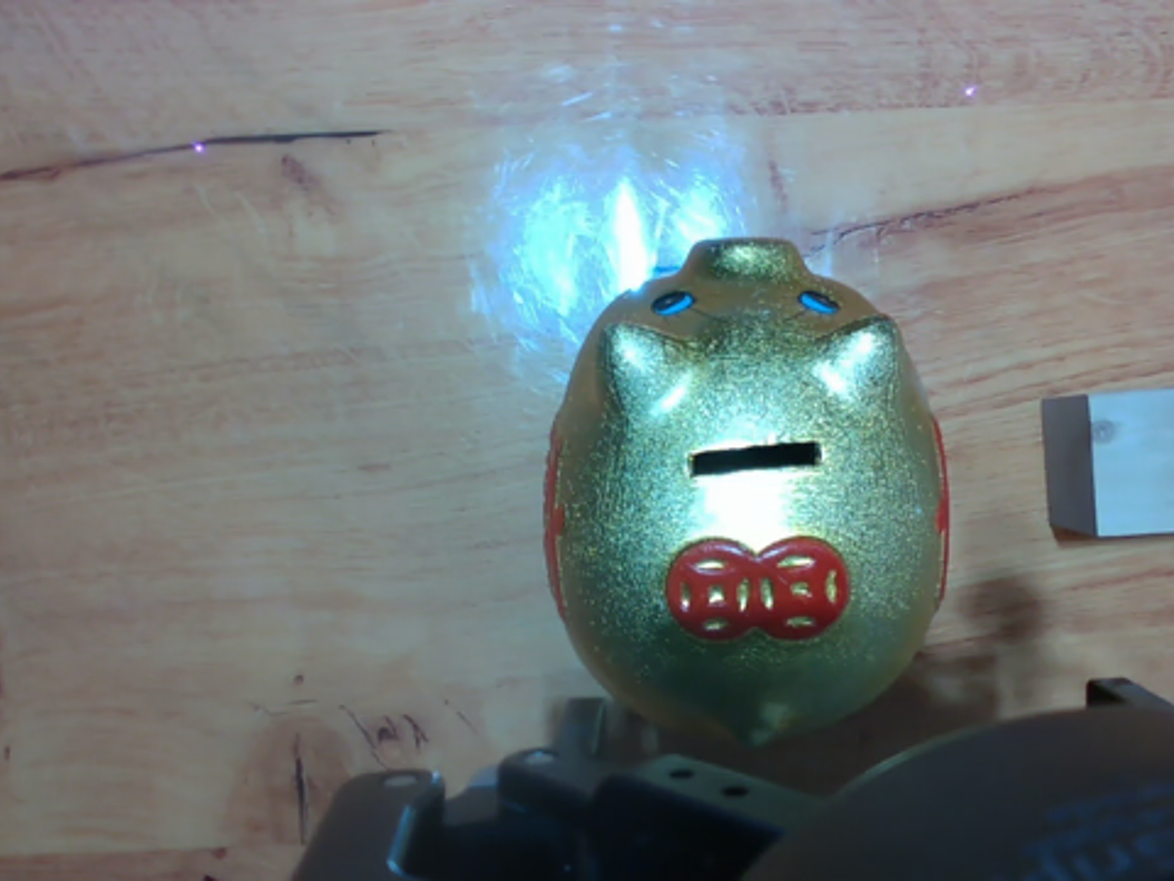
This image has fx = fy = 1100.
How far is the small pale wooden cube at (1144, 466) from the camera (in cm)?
37.2
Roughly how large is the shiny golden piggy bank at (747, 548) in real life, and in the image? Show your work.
Actual span: about 15.4 cm
Opposite edges: (747, 241), (747, 740)
Span in pixels = 740 - 241 = 499 px
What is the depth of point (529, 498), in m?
0.427
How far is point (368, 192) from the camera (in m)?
0.424
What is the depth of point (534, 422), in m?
0.426
